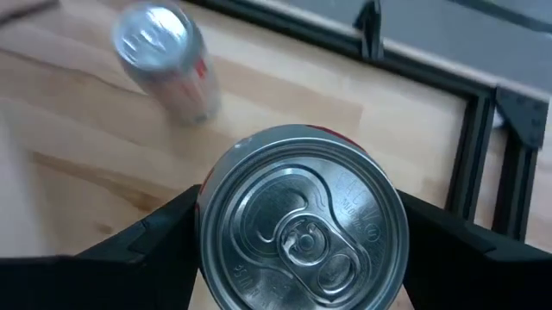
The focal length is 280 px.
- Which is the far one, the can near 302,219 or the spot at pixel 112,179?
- the spot at pixel 112,179
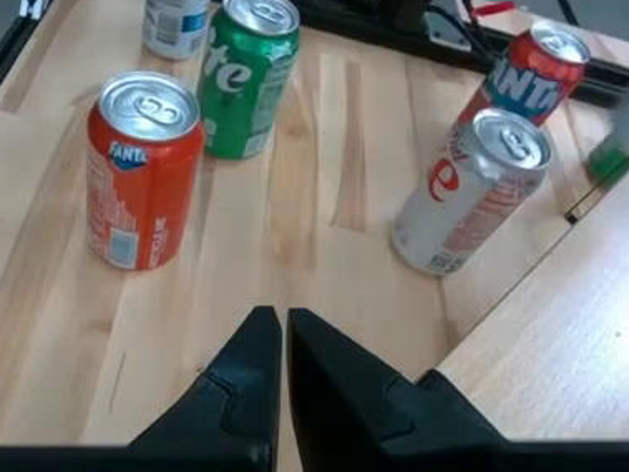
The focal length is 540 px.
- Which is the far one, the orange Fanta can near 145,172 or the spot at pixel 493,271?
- the spot at pixel 493,271
